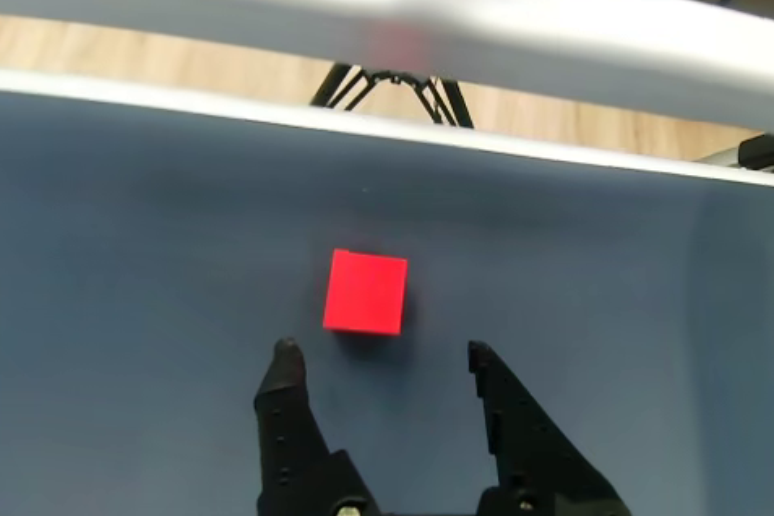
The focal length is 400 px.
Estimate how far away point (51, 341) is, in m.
0.16
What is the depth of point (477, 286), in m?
0.20
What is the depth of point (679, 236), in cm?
22.3
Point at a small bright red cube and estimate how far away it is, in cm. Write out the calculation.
Position in the image: (364, 304)
Opposite edges: (361, 332), (370, 256)
Span in pixels = √((370 − 361)² + (332 − 256)²) = 77 px
Physical span ≈ 3.0 cm
Distance = focal length × physical span ÷ span in pixels = 400 × 3.0 ÷ 77 = 15.6 cm
